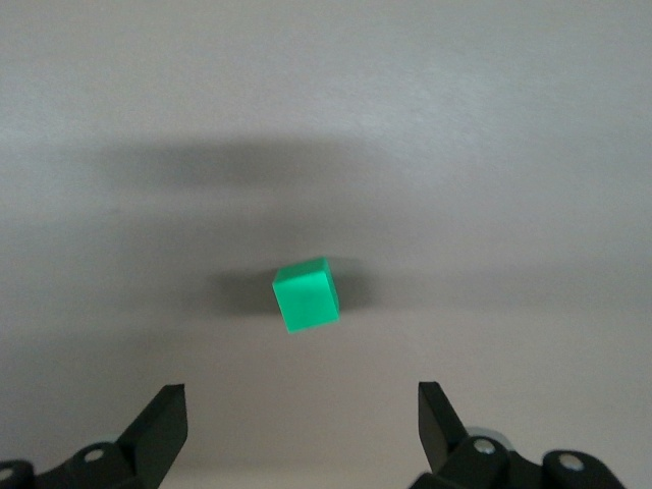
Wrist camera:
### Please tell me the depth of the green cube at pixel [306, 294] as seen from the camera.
It's 0.252m away.

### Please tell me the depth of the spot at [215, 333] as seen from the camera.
It's 0.296m away.

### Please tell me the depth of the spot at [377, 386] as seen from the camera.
It's 0.305m away.

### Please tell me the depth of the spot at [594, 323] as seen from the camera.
It's 0.287m away.

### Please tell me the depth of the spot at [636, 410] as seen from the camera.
It's 0.305m away.

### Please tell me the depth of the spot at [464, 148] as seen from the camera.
It's 0.257m away.

